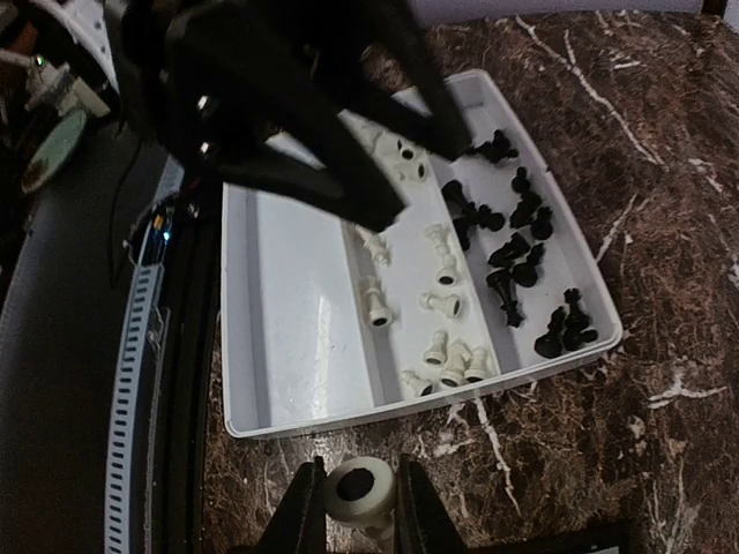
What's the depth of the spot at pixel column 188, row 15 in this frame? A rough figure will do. 8 cm.
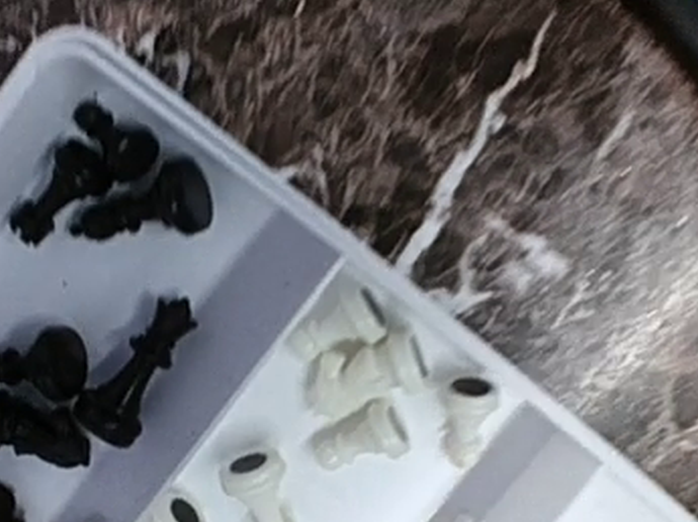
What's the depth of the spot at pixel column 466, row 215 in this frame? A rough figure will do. 19 cm.
